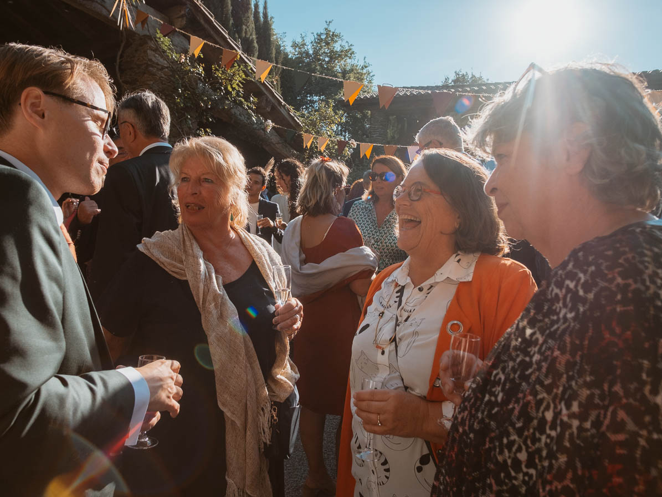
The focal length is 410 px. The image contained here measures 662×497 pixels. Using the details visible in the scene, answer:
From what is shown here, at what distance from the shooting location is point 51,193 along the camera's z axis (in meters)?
1.29

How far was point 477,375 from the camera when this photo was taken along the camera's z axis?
1199 millimetres

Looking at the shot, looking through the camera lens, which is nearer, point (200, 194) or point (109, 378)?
point (109, 378)

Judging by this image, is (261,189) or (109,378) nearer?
(109,378)

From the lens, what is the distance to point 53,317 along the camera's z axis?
0.98 meters

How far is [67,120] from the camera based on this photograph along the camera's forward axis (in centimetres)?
125

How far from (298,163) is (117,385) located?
4748 millimetres

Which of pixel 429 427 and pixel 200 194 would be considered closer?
pixel 429 427

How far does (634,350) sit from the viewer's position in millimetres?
889

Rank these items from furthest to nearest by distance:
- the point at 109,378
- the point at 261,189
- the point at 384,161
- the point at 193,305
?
the point at 261,189, the point at 384,161, the point at 193,305, the point at 109,378

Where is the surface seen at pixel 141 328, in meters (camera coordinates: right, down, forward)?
(-0.93, 0.39, 1.98)

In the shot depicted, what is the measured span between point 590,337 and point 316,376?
8.13ft

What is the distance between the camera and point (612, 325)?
929 millimetres

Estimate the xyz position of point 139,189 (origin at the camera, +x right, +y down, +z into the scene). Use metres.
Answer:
(-1.35, -0.41, 2.82)

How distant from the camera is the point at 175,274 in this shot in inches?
78.7

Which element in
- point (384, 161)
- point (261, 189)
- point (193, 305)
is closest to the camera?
point (193, 305)

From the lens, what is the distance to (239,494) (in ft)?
6.22

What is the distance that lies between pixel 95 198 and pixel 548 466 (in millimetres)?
4459

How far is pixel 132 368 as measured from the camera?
1220 mm

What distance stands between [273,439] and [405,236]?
3.99 feet

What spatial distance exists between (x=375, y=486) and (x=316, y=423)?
1503mm

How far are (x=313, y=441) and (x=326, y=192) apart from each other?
1964mm

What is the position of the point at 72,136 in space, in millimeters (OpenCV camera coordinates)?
(-817, -355, 1256)
